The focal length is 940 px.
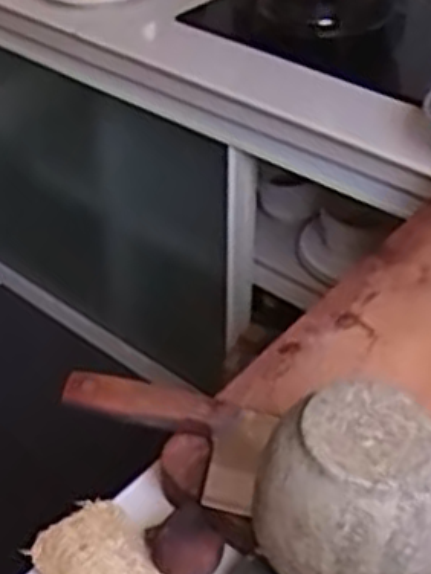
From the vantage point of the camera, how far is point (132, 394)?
70.0 cm

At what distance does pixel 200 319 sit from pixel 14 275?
1.764 ft

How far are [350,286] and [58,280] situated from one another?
43.79 inches

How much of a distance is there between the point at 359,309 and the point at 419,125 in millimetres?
388

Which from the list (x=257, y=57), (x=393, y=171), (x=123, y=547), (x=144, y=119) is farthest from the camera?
(x=144, y=119)

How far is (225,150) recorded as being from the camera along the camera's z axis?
1.317m

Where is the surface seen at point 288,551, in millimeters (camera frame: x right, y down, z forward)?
(43, 158, 579)

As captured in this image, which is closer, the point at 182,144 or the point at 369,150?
the point at 369,150

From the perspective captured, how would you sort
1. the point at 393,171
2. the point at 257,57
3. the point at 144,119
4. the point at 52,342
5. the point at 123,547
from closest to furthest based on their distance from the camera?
the point at 123,547 → the point at 393,171 → the point at 257,57 → the point at 144,119 → the point at 52,342

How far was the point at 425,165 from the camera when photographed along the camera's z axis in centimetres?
105.5

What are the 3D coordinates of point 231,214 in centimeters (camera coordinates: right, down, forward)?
(2.3, -10.8, 138.4)

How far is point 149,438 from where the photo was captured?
1749mm

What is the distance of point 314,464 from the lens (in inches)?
21.92

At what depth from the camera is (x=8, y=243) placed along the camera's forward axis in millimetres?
1910

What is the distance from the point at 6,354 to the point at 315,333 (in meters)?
1.226

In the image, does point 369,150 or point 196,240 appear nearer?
point 369,150

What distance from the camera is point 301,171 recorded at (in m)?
1.203

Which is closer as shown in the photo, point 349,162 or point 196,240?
point 349,162

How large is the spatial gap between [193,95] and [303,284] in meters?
0.353

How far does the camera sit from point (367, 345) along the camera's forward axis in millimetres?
777

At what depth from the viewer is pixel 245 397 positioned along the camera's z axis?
0.737m

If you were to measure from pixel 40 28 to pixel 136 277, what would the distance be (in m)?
0.466

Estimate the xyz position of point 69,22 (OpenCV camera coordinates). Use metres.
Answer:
(-0.228, -0.415, 1.430)
